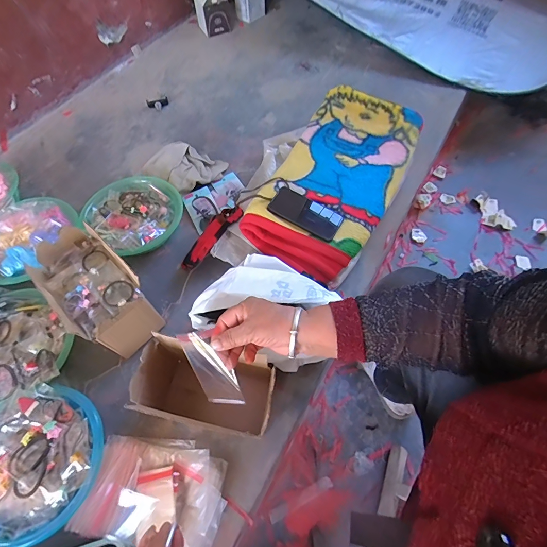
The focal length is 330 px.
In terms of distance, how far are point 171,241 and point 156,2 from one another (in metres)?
1.15

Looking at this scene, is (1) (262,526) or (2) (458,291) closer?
(2) (458,291)

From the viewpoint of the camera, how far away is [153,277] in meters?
0.77

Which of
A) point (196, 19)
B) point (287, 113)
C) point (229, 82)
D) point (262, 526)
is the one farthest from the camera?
point (196, 19)

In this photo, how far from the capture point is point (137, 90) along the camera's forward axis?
117.4cm

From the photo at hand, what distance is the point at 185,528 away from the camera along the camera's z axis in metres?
0.53

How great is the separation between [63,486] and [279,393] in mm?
375

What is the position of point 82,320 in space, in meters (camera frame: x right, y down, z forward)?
(-0.330, 0.080, 0.563)

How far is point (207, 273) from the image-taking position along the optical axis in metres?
0.78

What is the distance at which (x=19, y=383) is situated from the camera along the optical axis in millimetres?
587

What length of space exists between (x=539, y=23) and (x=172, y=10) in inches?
57.88

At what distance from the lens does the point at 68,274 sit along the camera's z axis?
1.916 feet

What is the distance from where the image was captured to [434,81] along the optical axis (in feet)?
3.92

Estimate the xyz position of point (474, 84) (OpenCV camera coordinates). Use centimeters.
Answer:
(71.0, -67.0, 115.5)

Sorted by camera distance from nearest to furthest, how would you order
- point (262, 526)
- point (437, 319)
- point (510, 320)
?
point (510, 320) < point (437, 319) < point (262, 526)

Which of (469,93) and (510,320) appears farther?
(469,93)

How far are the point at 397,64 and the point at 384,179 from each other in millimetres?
782

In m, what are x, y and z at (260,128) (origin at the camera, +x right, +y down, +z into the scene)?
(-0.041, -0.476, 1.072)

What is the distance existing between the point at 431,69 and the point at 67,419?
149.5 cm

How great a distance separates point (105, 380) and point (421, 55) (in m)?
1.41

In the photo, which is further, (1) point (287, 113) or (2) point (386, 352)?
(1) point (287, 113)

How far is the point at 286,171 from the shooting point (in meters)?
0.84

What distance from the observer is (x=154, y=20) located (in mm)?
1353
